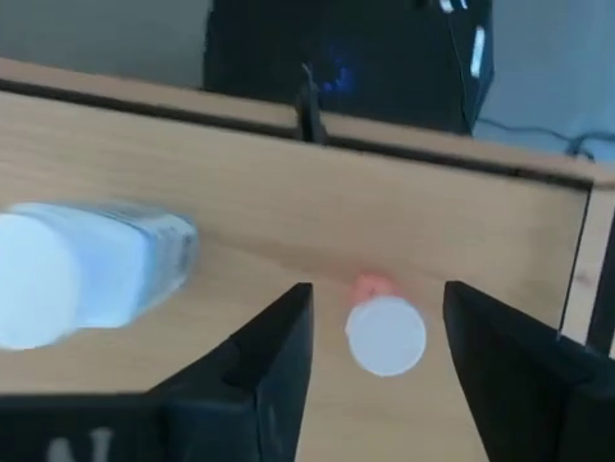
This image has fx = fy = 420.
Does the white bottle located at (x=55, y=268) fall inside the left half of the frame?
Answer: Yes
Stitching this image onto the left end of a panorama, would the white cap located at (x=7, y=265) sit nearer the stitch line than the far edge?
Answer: No
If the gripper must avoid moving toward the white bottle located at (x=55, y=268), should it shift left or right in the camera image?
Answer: Right
